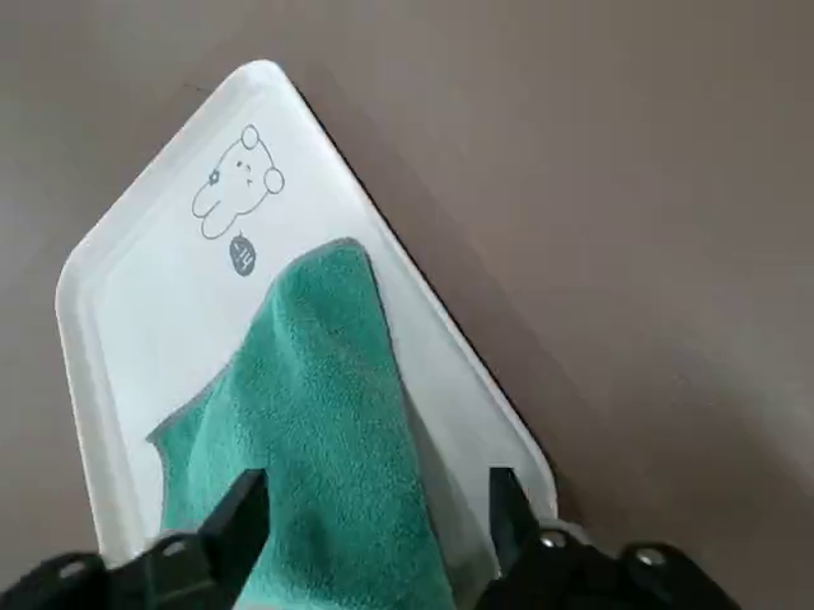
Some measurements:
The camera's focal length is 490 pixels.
remaining TCP advance to the cloth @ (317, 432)? Give it in millimetres.

Roughly 20 millimeters.

Q: in the gripper's frame, how should the end effector translate to align with the cloth? Give it in millimetres.

Roughly 24 millimeters left and 8 millimeters up.

